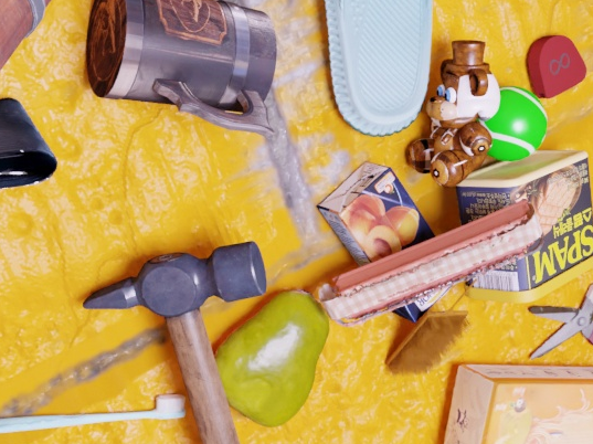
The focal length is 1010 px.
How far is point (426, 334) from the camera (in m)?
0.862
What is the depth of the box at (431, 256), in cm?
80.5
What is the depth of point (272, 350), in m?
0.785
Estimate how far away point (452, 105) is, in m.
0.799
